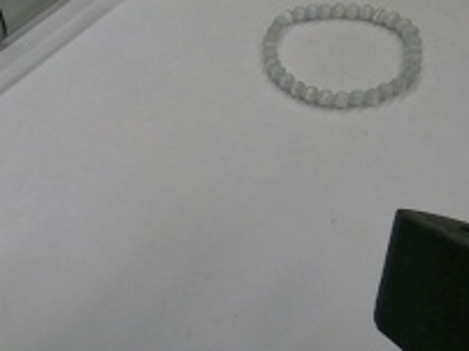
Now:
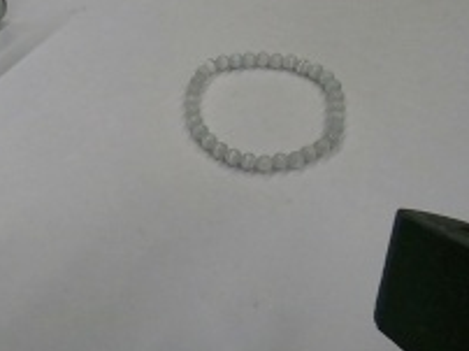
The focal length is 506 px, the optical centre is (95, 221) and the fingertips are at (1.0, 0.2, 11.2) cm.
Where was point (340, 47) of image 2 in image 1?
out of view
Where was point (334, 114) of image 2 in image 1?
[412, 56]
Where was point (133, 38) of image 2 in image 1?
out of view
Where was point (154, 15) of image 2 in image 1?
out of view
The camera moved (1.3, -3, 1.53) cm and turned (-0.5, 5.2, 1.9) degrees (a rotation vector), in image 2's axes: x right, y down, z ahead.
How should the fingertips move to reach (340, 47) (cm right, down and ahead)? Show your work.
Match in image 1: out of view, so can't triangulate
Depth by eye ≈ 22.0 cm
Right of the camera = (x − centre x) × depth ÷ focal length = (340 − 95) × 22.0 ÷ 506 = 10.7 cm
Down from the camera = (y − centre y) × depth ÷ focal length = (47 − 221) × 22.0 ÷ 506 = -7.6 cm
Offset = (right, down, depth) − fingertips = (10.7, -7.6, 22.0) − (1.0, 0.2, 11.2) = (9.7, -7.8, 10.8) cm
Between the fingers? no
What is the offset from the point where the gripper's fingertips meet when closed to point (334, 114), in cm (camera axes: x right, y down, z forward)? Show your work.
Match in image 1: (412, 56)
Lens distortion: small
Corrected for the turn = (412, 56) rotated by (0.5, -5.2, -1.9) degrees = (347, 50)
Disparity in y = 50 − 114 = -64 px
Pixels from centre = 50 − 221 = -171 px
Depth = (focal length × move down − pixels from centre × move ahead) ÷ disparity = (506 × (-3) − (-171) × 1.53) ÷ (-64) = (-1518 − (-261.63)) ÷ (-64) = -1256.37 ÷ (-64) = 19.6 cm
Right of the camera = (x − centre x) × depth ÷ focal length = (334 − 95) × 19.6 ÷ 506 = 9.3 cm
Down from the camera = (y − centre y) × depth ÷ focal length = (114 − 221) × 19.6 ÷ 506 = -4.1 cm
Offset = (right, down, depth) − fingertips = (9.3, -4.1, 19.6) − (1.0, 0.2, 11.2) = (8.3, -4.3, 8.4) cm
Between the fingers? no
